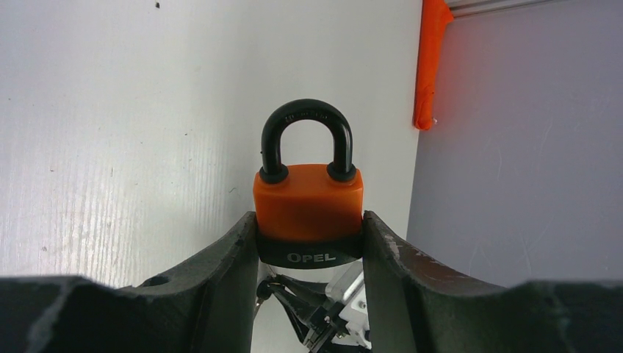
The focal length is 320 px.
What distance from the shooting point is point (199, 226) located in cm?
32.7

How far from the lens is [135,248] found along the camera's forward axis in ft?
0.92

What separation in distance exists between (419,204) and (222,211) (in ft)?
1.99

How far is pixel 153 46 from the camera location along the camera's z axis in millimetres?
271

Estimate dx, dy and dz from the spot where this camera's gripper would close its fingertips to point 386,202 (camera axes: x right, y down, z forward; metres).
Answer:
(0.145, 0.033, 0.503)

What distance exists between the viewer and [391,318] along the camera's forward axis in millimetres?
86

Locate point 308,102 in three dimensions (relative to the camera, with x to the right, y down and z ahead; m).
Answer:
(-0.003, -0.025, 0.105)

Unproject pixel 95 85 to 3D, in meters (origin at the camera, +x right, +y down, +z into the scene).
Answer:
(-0.170, -0.071, 0.243)

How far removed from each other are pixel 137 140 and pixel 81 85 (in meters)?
0.06

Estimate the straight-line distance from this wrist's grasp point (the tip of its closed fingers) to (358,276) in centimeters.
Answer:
13.6

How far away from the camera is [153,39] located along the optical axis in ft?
0.89

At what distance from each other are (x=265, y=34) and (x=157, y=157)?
186 millimetres

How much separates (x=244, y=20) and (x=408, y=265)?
1.095 ft

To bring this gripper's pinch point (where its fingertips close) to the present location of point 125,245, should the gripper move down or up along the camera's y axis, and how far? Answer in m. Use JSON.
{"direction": "down", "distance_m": 0.041}

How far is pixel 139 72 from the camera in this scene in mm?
265

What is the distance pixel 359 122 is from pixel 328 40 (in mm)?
145

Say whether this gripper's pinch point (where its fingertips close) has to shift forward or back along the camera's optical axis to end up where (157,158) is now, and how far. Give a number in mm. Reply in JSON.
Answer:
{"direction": "forward", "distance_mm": 136}

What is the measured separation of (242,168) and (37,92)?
0.612ft

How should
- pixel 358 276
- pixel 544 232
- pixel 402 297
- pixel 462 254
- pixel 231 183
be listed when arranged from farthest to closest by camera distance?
pixel 462 254, pixel 544 232, pixel 231 183, pixel 358 276, pixel 402 297

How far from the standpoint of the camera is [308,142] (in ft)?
1.45

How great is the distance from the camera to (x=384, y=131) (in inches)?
23.92

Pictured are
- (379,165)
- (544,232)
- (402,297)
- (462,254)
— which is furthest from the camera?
(462,254)

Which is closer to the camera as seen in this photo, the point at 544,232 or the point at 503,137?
the point at 544,232

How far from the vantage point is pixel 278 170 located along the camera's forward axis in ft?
0.39

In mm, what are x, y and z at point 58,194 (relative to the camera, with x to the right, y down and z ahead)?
(-191, 12, 233)

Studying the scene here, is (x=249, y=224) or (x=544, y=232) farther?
(x=544, y=232)

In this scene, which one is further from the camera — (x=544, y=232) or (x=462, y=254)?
(x=462, y=254)
